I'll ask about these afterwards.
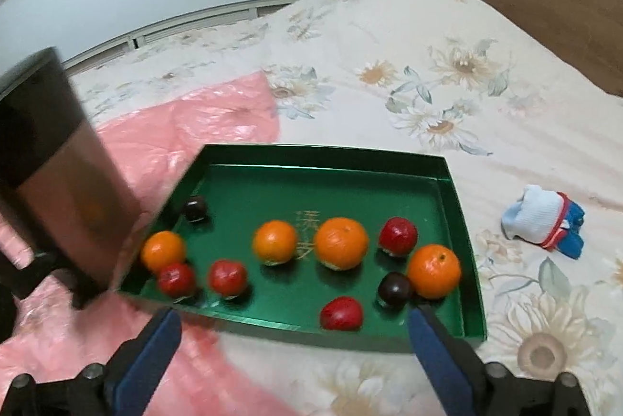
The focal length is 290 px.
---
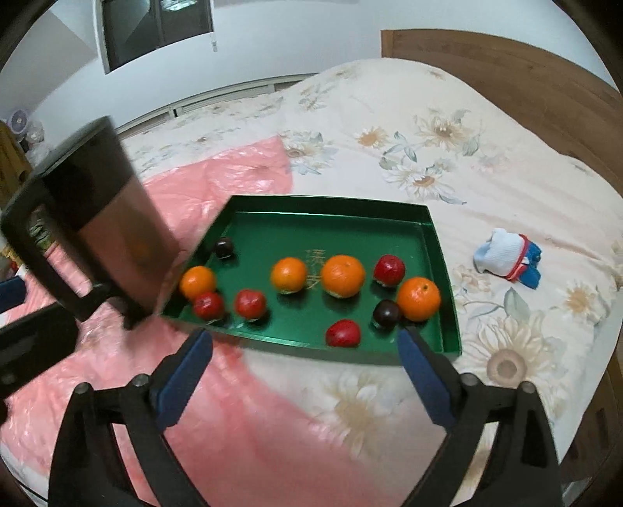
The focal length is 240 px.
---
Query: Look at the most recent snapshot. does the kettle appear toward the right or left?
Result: left
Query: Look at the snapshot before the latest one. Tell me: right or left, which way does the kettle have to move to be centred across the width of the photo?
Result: right
